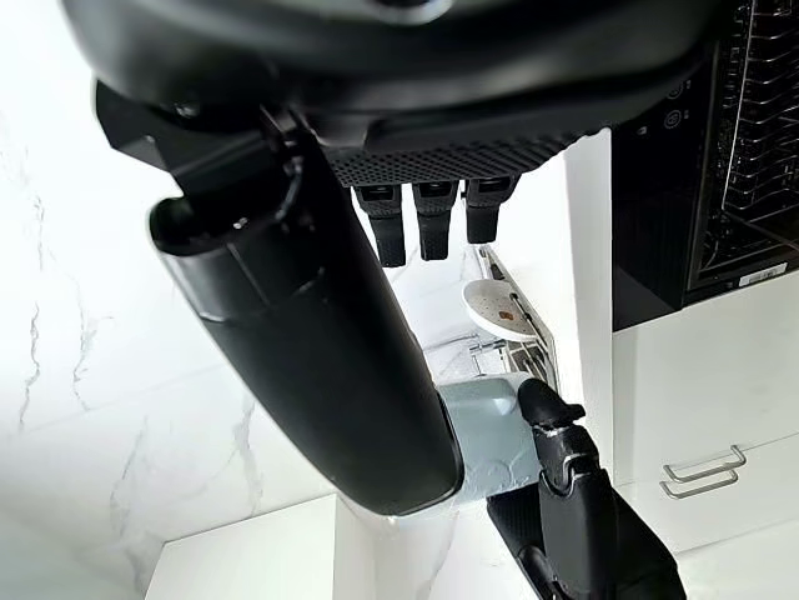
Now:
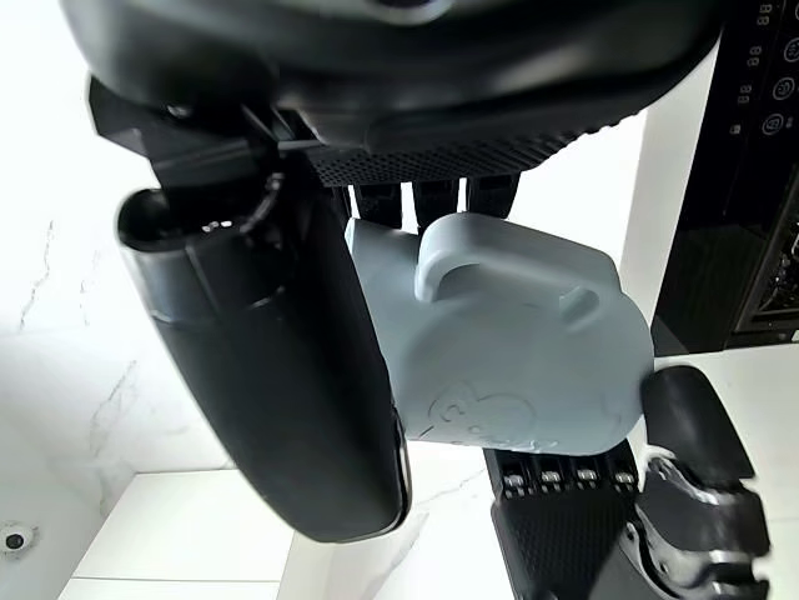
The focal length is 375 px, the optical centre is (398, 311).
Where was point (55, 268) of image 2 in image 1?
[44, 363]
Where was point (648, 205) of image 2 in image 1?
[583, 209]
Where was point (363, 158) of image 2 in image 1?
on the gripper
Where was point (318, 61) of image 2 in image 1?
on the gripper
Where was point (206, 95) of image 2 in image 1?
on the gripper
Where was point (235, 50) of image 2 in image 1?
on the gripper
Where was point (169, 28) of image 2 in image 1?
on the gripper
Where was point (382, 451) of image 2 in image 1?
on the gripper
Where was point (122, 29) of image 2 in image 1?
on the gripper
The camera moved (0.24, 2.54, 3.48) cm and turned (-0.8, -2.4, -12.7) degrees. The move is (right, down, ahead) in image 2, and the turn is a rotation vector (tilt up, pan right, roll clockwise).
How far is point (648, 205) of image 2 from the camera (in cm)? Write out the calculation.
Same point in image 1: (583, 209)
Lens distortion: small
Without the rotation = (583, 209) rotated by (0.8, 2.4, 12.7) degrees = (623, 247)
Shift in y = 247 − 205 = 42 px
Pixels from centre = 247 − 311 = -64 px
Depth = (focal length × move down − pixels from centre × move ahead) / shift = (375 × 2.54 − (-64) × 3.48) / 42 = (952.5 − (-222.72)) / 42 = 1175.22 / 42 = 28.0 cm
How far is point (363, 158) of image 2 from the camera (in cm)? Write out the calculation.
Same point in image 1: it moves with the camera, so can't triangulate
Estimated depth ≈ 7.7 cm
